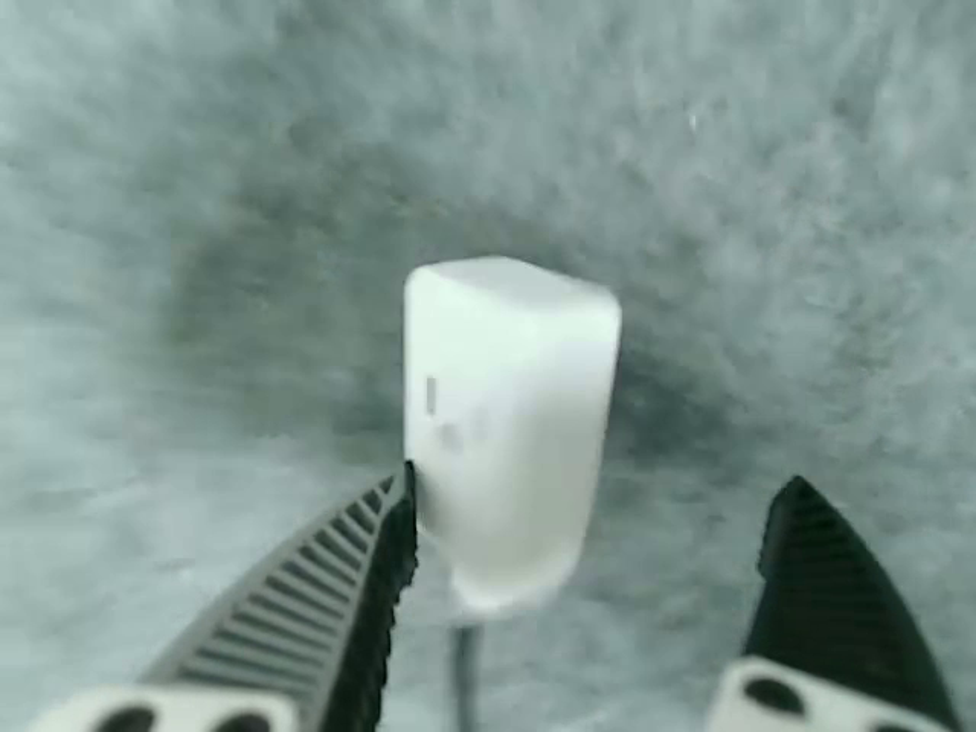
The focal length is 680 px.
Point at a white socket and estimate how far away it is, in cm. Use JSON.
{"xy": [513, 342], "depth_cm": 10.4}
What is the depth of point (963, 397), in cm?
12.8
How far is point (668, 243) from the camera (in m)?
0.122
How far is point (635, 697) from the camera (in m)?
0.161
